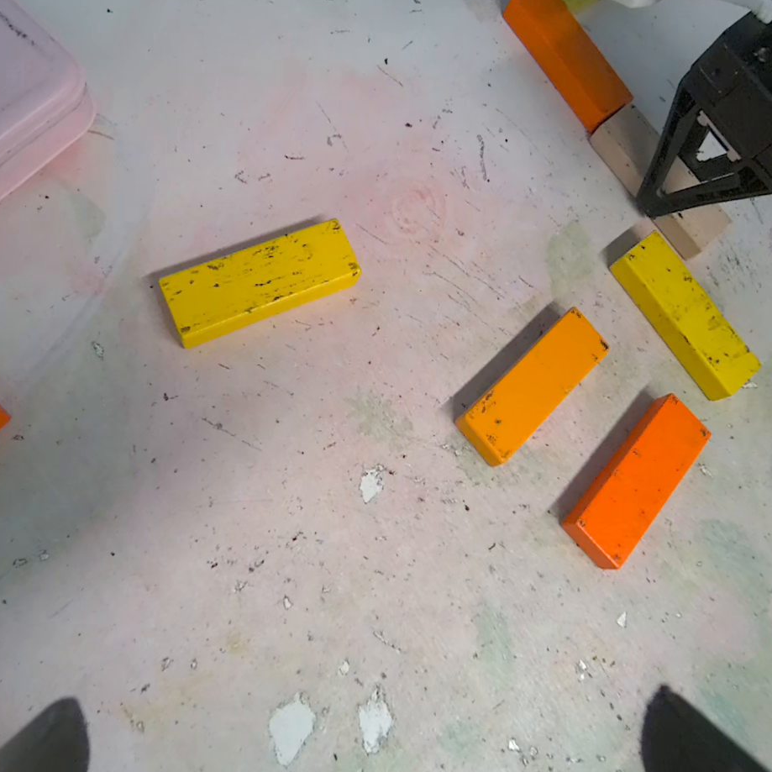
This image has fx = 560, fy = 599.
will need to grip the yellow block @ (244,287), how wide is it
It's about 0.032 m across.
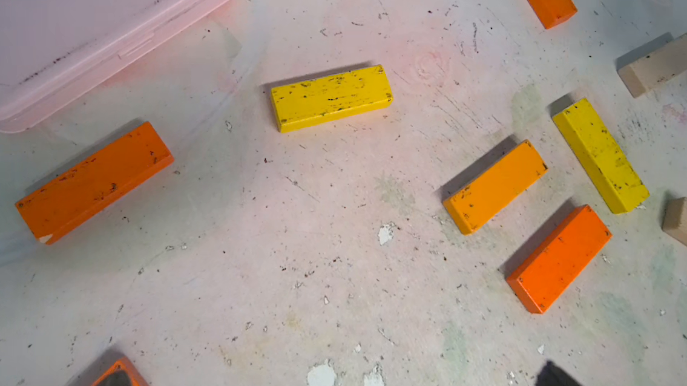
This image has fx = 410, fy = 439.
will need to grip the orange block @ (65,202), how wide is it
It's about 0.031 m across.
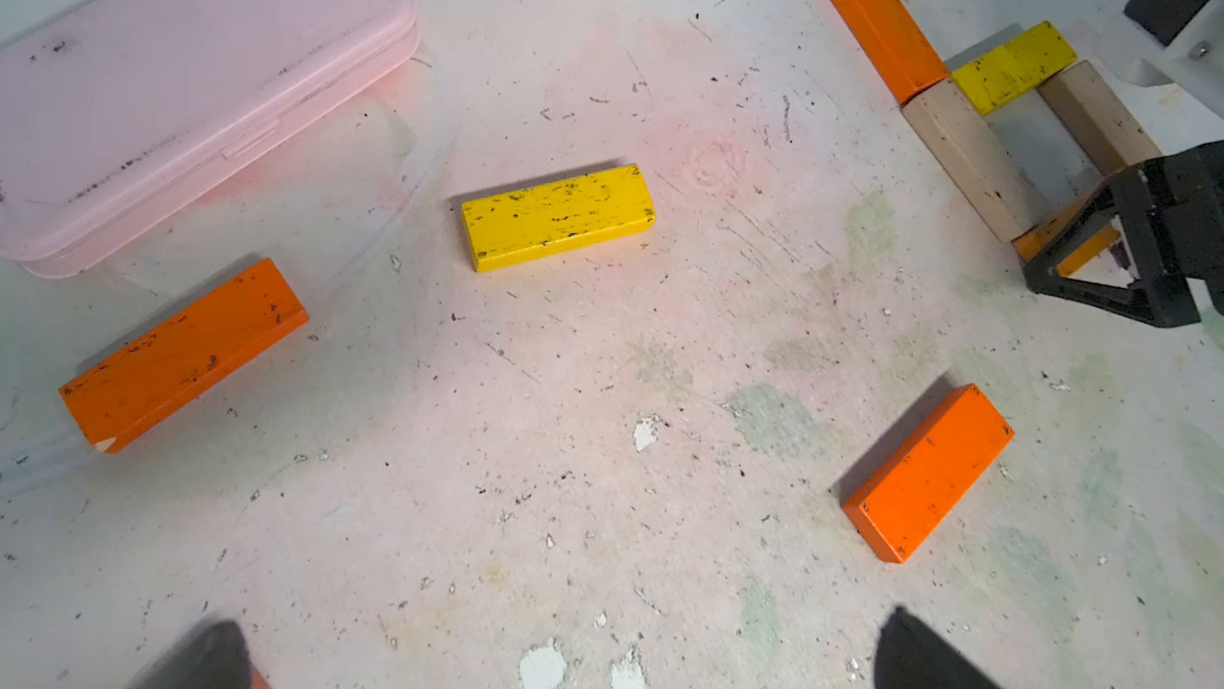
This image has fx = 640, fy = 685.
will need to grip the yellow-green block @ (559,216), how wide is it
It's about 0.031 m across.
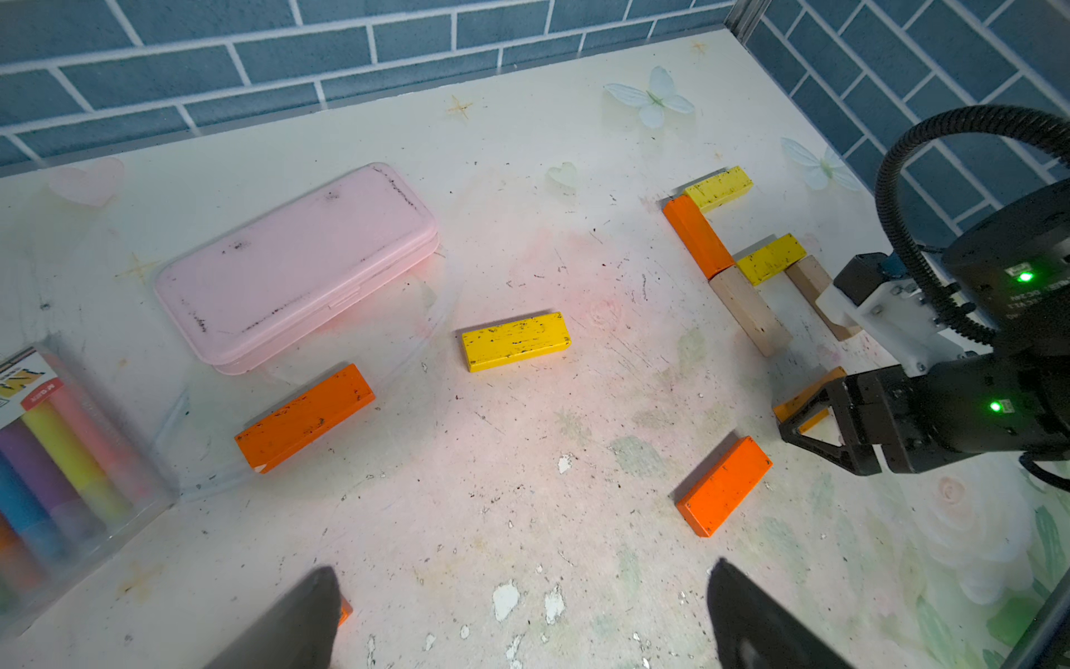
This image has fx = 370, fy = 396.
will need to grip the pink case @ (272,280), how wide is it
It's about 0.092 m across.
